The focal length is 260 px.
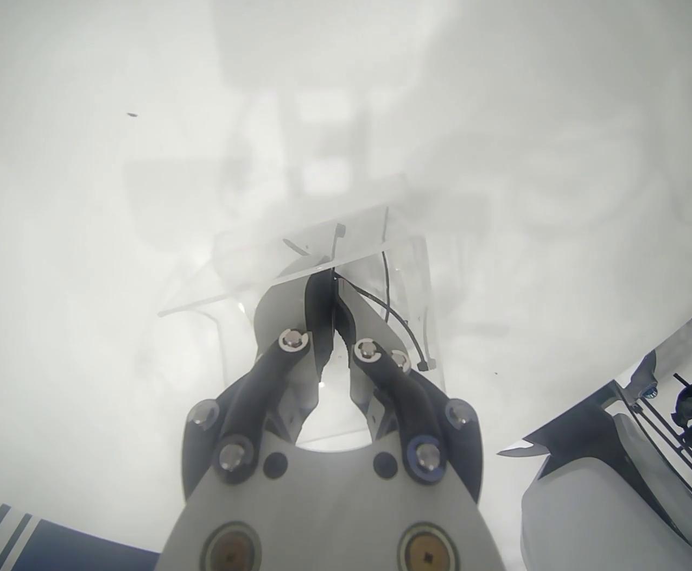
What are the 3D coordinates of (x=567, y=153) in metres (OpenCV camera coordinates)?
(0.094, -0.056, 0.107)

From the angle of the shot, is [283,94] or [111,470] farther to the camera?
[111,470]

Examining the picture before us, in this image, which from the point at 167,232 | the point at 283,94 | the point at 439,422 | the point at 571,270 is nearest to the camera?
the point at 439,422

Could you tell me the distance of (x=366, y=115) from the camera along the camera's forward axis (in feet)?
0.319

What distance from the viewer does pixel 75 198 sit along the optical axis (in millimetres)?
104

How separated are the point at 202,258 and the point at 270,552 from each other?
0.374 ft

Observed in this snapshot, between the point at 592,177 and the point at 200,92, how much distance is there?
168mm

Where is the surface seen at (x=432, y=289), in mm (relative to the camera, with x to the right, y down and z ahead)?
(45, 2, 137)

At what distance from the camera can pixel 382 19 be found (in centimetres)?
8.3

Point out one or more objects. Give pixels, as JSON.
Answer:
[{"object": "clear holder", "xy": [254, 259]}]

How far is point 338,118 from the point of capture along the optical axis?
97 mm

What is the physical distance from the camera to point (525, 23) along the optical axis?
0.084 meters

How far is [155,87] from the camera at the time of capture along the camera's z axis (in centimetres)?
8.8

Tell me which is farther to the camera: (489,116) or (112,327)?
(112,327)

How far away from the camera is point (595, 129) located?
0.336 feet

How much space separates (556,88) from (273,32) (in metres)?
0.107

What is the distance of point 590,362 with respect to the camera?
175 mm

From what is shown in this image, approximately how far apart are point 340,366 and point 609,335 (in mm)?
175
